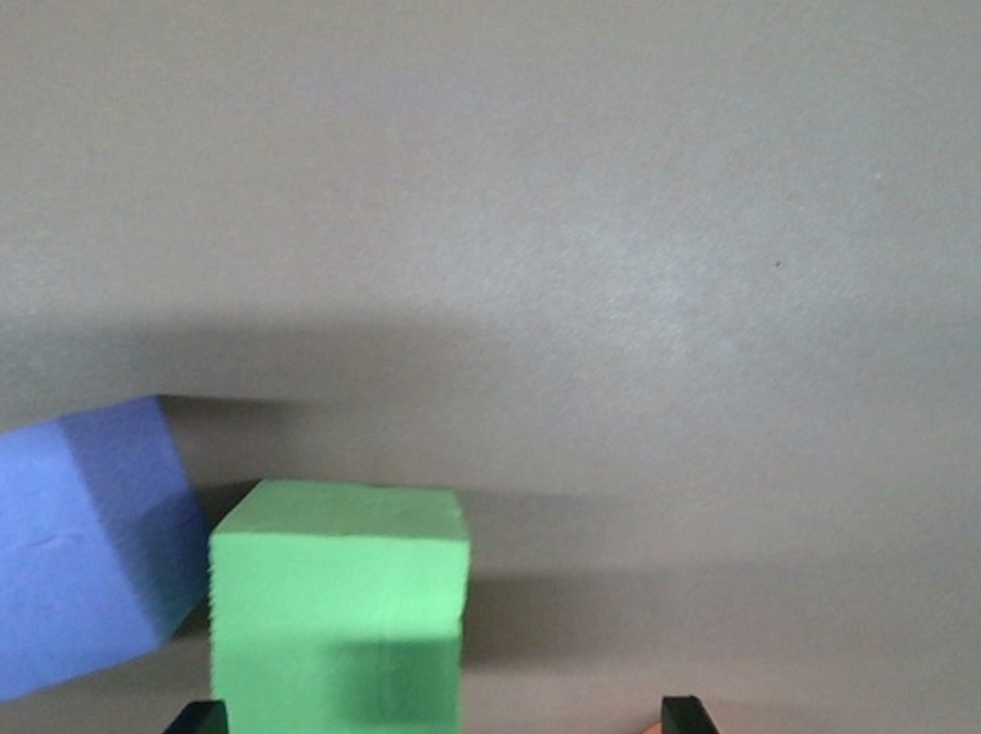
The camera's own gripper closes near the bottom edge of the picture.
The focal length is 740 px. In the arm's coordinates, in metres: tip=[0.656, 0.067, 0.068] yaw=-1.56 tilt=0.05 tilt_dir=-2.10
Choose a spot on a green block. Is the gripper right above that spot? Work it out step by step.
Green block: at (334, 624)
Spot straight below the gripper: (447, 683)
Gap right in the picture: about -0.026 m
Gap up in the picture: about 0.016 m
Picture right, in the arm's axes = (cos(yaw), sin(yaw)) = (cos(-1.56), sin(-1.56)) = (0.011, -1.000)
Picture up, in the arm's axes = (-sin(yaw), cos(yaw)) = (1.000, 0.011)
Move = gap right * picture right + gap up * picture up = -0.026 * (0.011, -1.000) + 0.016 * (1.000, 0.011) = (0.016, 0.026) m
Goal = tip + move = (0.656, 0.067) + (0.016, 0.026) = (0.672, 0.093) m
Length of the move = sqrt(0.016^2 + 0.026^2) = 0.031 m
Lined up (within 0.02 m)? 0.031 >= 0.02, so no
